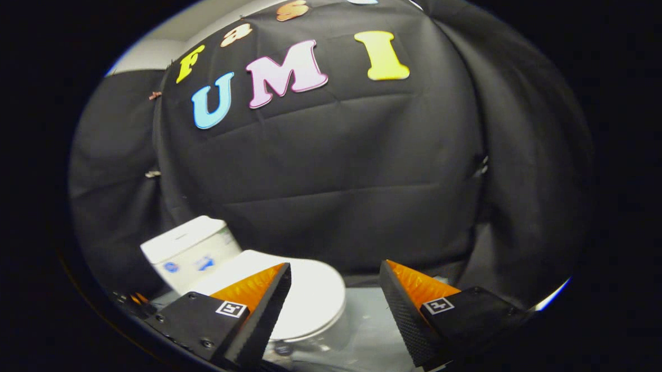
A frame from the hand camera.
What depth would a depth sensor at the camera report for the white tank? 44.0cm.
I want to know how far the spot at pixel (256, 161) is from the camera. 76.4cm.
